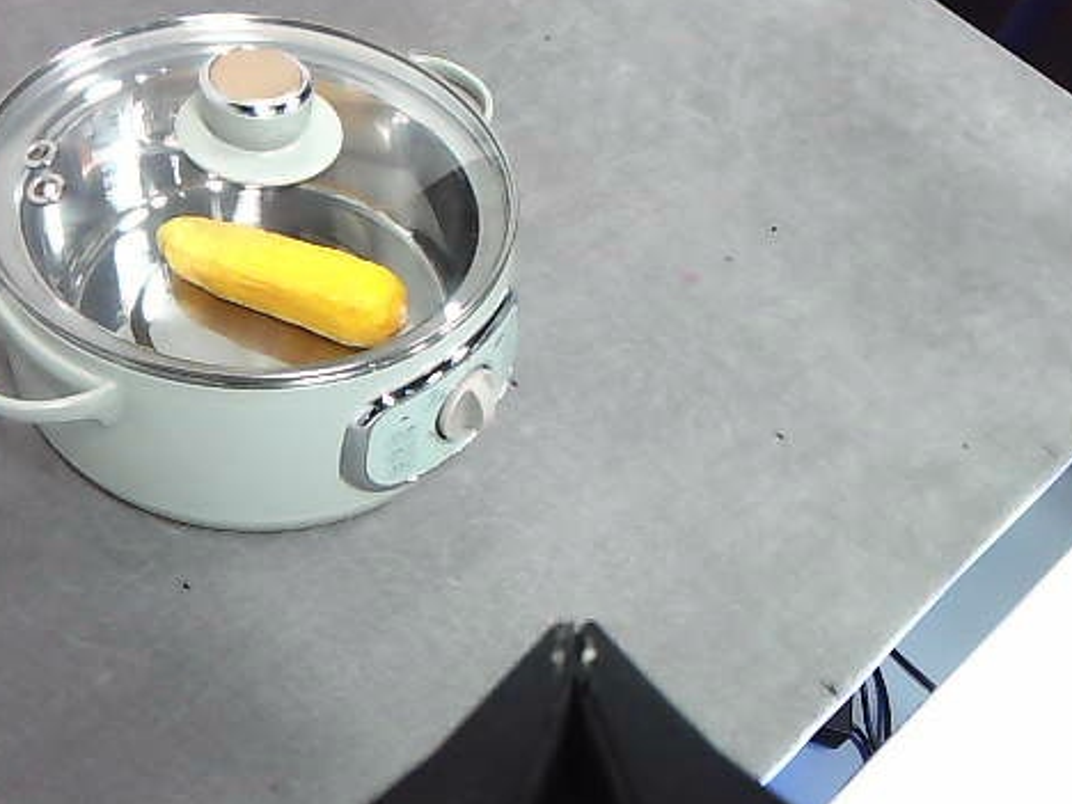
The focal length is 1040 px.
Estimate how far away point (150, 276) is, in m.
0.555
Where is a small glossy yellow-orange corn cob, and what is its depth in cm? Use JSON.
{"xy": [285, 278], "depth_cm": 52.5}
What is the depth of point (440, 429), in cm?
48.9
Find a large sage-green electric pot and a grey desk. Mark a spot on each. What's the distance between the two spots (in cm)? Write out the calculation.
Large sage-green electric pot: at (239, 436), depth ≈ 44.3 cm
Grey desk: at (786, 335), depth ≈ 68.5 cm
Difference across the image ≈ 29.1 cm
Depth difference = 68.5 − 44.3 = 24.2 cm
Total distance = √(difference across the image² + depth difference²) = √(29.1² + 24.2²) = 37.8 cm
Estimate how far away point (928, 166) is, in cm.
81.2
